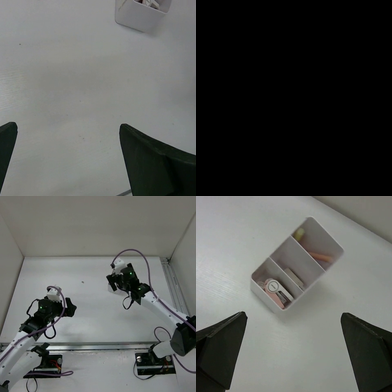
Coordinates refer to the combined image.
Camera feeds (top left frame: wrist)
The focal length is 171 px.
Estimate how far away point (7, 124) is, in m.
0.135
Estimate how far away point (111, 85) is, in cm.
36.4
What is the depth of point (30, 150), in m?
0.290
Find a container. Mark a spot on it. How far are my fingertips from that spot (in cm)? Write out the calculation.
Where the fingertips would meet: at (67, 126), depth ≈ 14.9 cm
Container: at (138, 15), depth ≈ 37.6 cm
Ahead = object depth - fingertip depth = 37.6 - 14.9 = 22.7 cm
Right of the fingertips ≈ 15.1 cm
Down from the fingertips ≈ -22.2 cm
Straight-line distance = √(ahead² + right² + down²) = √(22.7² + 15.1² + (-22.2)²) = 35.2 cm
